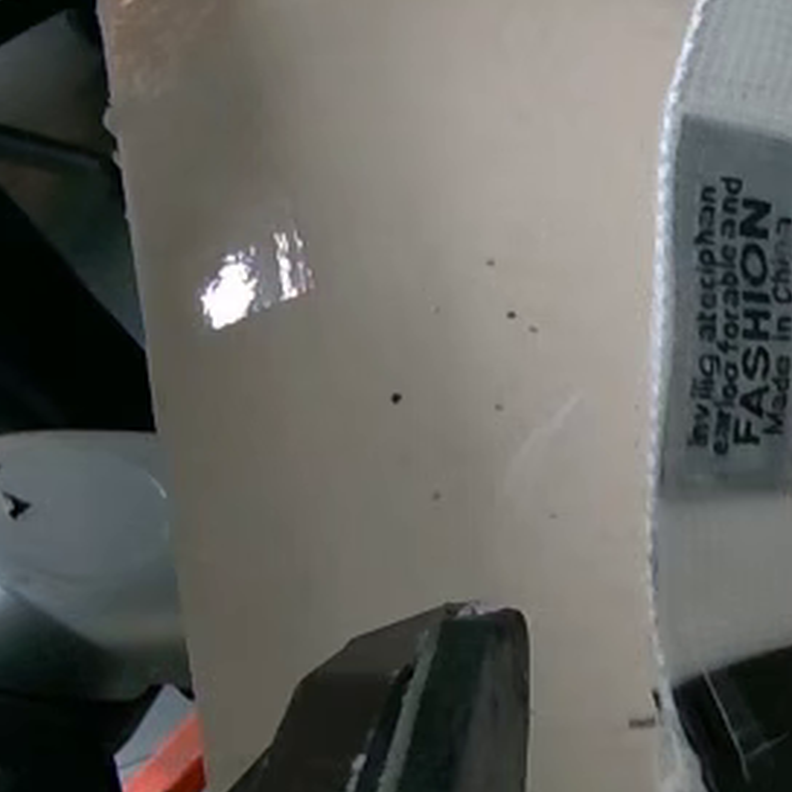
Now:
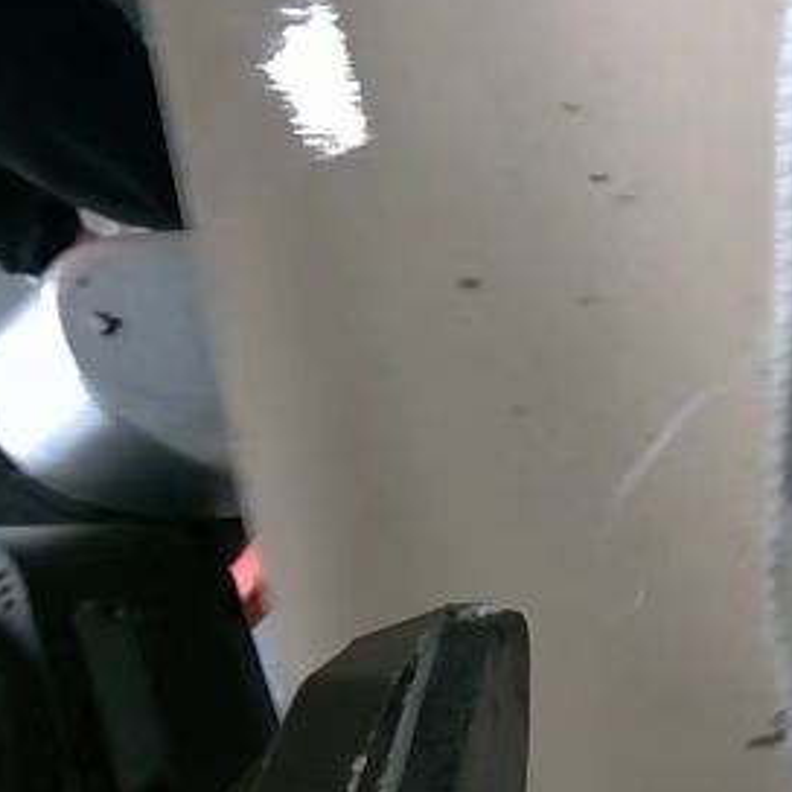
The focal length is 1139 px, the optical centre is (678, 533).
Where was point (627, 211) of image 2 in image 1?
[537, 339]
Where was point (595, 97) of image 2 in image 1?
[508, 256]
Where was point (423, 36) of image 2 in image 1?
[364, 211]
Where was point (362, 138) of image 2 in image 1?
[305, 288]
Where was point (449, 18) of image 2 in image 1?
[387, 198]
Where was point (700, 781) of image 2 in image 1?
out of view
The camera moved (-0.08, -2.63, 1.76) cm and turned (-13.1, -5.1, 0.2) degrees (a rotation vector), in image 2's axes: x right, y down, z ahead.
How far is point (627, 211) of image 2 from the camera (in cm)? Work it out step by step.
Match in image 1: (537, 339)
Lens distortion: small
Without the rotation = (537, 339) rotated by (13.1, 5.1, -0.2) degrees = (632, 58)
Parallax in y = 58 - 211 = -153 px
Pixels from centre = 58 - 533 = -475 px
Depth = (focal length × move down - pixels from centre × move ahead) / parallax = (1139 × (-2.63) - (-475) × 1.76) / (-153) = (-2995.57 - (-836)) / (-153) = -2159.57 / (-153) = 14.1 cm
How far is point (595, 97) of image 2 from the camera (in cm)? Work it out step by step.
Match in image 1: (508, 256)
Lens distortion: small
Without the rotation = (508, 256) rotated by (13.1, 5.1, -0.2) degrees = (599, -37)
Parallax in y = -37 - 97 = -134 px
Pixels from centre = -37 - 533 = -570 px
Depth = (focal length × move down - pixels from centre × move ahead) / parallax = (1139 × (-2.63) - (-570) × 1.76) / (-134) = (-2995.57 - (-1003.2)) / (-134) = -1992.37 / (-134) = 14.9 cm
